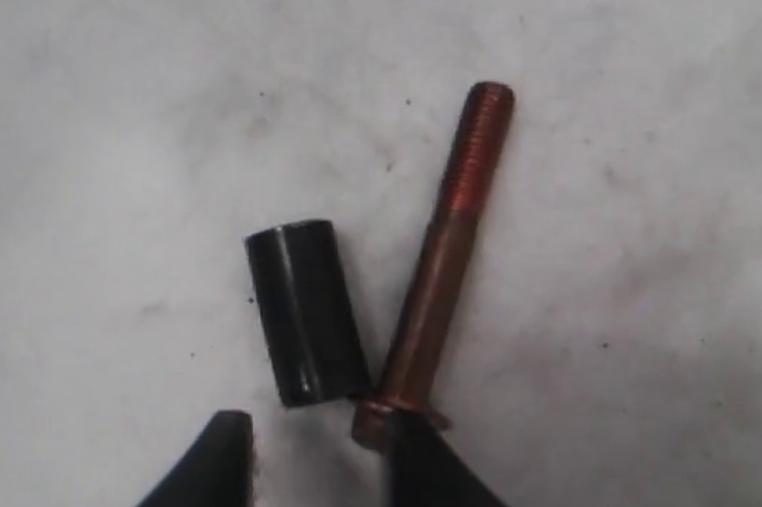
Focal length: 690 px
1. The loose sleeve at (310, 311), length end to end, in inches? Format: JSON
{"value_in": 1.3}
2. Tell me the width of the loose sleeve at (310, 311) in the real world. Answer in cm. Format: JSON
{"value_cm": 1.7}
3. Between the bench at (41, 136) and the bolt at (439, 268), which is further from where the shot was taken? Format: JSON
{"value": "bench"}
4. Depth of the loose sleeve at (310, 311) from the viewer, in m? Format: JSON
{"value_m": 0.126}
